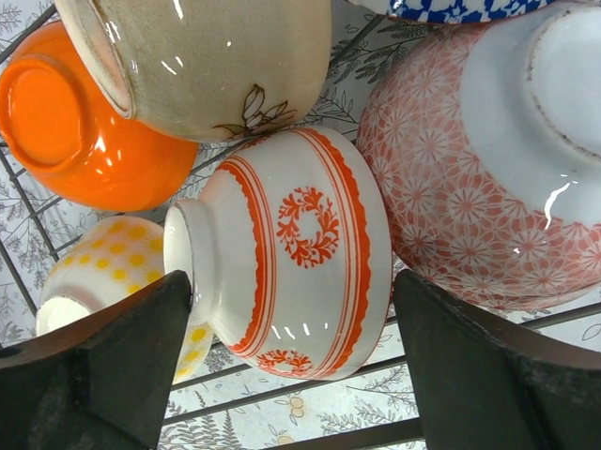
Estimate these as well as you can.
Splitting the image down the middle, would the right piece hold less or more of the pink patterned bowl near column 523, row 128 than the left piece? More
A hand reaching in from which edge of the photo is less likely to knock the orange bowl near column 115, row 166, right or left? Right
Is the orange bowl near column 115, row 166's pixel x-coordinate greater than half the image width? No
